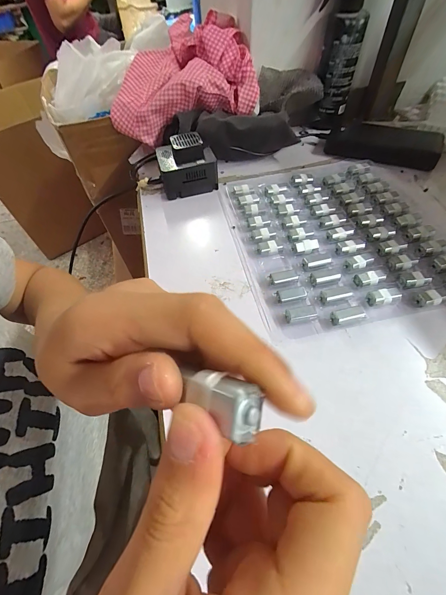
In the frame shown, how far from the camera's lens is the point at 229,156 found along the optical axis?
0.453 m

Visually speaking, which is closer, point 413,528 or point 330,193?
point 413,528

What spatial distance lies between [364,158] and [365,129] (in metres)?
0.083

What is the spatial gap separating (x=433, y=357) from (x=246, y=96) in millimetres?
457

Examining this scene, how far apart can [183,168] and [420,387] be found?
1.181ft

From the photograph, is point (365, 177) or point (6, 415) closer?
point (6, 415)

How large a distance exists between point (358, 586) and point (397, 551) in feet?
0.109

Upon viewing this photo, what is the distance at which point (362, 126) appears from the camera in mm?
475

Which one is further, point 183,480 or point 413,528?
point 413,528

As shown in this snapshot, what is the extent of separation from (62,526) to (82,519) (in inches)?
1.54

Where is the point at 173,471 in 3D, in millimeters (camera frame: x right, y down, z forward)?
(-12, 43, 70)

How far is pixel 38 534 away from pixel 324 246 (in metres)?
0.351

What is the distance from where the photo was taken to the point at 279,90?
1.605ft

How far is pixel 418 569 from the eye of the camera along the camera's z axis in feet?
0.596

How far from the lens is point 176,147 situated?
0.394 metres

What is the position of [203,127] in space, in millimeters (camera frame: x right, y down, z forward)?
(-30, -255, 428)

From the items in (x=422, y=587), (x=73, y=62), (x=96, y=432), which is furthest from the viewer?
(x=73, y=62)

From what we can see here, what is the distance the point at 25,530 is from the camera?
0.538 ft

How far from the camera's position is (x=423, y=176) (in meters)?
0.418

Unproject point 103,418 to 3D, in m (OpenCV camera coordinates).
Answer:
(-0.123, 0.123, 0.287)

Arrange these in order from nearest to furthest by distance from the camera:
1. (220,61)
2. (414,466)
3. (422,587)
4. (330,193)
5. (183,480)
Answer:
(183,480)
(422,587)
(414,466)
(330,193)
(220,61)

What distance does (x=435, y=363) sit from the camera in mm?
257

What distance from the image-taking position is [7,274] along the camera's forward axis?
254 millimetres
